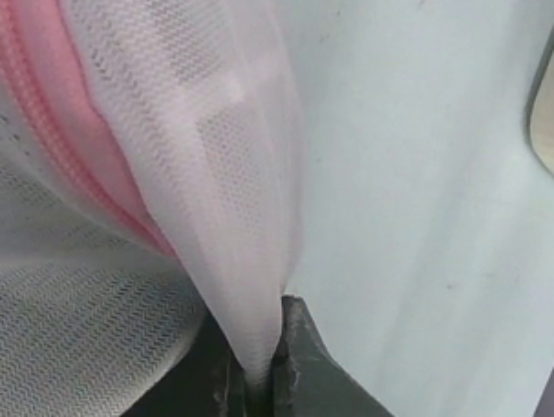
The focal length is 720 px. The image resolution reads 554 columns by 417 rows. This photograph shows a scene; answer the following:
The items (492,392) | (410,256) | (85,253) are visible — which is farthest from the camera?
(492,392)

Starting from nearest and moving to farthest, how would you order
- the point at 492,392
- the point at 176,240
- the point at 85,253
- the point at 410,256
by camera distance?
the point at 176,240 < the point at 85,253 < the point at 410,256 < the point at 492,392

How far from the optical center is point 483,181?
493mm

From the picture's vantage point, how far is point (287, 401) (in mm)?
90

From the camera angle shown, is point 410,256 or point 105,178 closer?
point 105,178

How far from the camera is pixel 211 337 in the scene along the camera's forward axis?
116 millimetres

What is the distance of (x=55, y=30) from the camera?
0.109 meters

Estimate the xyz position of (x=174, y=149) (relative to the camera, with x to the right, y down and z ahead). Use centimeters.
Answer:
(-1.6, -0.9, 11.0)

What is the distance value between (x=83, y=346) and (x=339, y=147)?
0.253 meters

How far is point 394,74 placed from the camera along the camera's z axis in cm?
39.0

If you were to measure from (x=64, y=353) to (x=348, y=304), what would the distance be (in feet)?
0.987

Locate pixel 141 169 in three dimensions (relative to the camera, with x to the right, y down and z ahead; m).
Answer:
(-0.021, -0.006, 0.109)

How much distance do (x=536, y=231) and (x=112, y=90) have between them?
525mm

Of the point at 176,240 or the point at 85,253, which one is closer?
the point at 176,240

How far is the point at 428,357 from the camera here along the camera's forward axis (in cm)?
52.4

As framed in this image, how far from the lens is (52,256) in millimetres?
141

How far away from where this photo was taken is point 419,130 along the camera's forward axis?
16.65 inches

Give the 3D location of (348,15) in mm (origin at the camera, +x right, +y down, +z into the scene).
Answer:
(35, -94, 351)

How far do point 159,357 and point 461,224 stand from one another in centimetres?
38.2

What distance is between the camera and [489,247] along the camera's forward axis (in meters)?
0.532

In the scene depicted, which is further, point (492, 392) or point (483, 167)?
point (492, 392)

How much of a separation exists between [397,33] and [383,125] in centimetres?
4.9

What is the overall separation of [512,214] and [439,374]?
0.437ft
